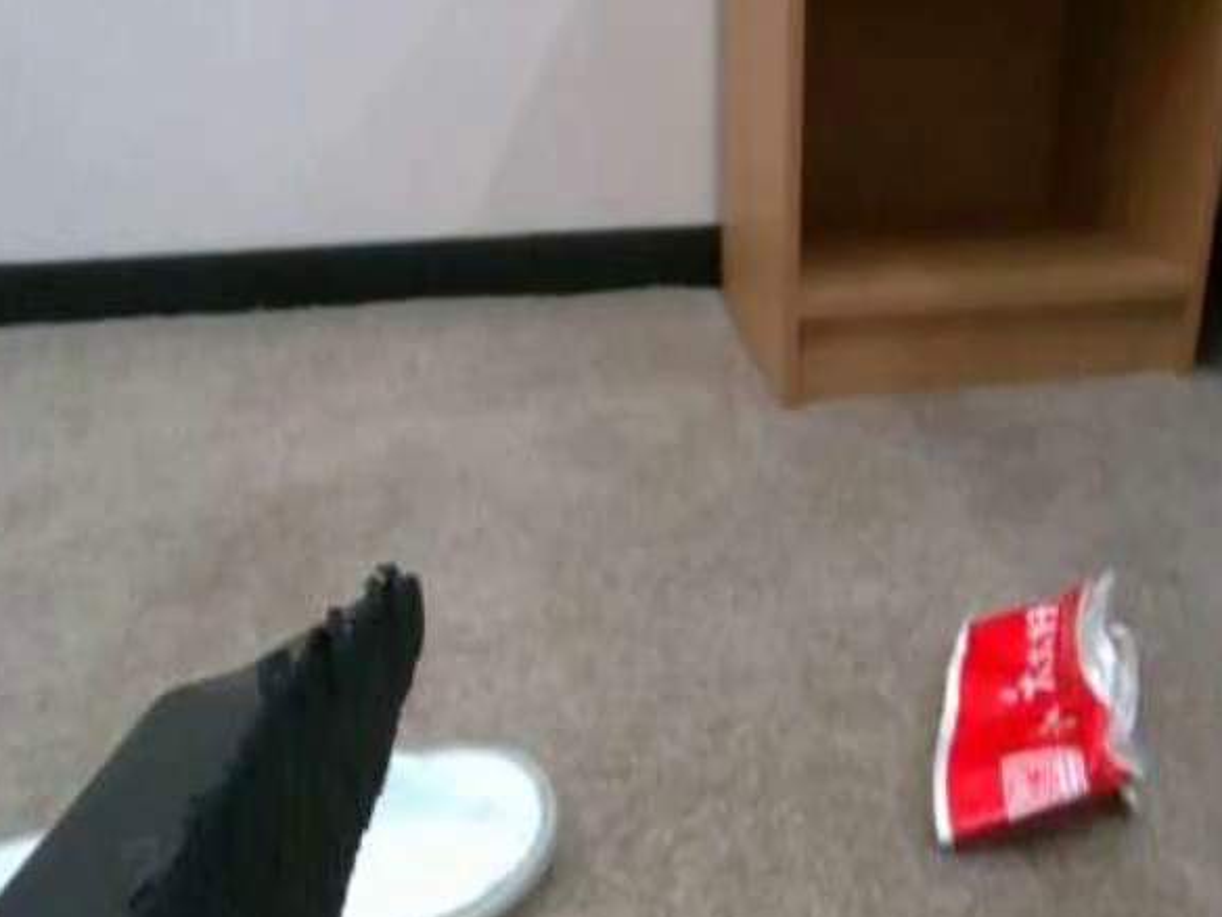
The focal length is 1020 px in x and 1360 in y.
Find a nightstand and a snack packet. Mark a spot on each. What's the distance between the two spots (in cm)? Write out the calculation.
Nightstand: at (990, 132), depth ≈ 112.8 cm
Snack packet: at (1034, 712), depth ≈ 50.3 cm
Gap across the image ≈ 45.1 cm
Depth gap = 112.8 − 50.3 = 62.5 cm
Straight-line distance = √(gap across the image² + depth gap²) = √(45.1² + 62.5²) = 77.1 cm
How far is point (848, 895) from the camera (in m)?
0.451
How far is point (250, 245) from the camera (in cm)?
103.6
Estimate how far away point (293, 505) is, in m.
0.733
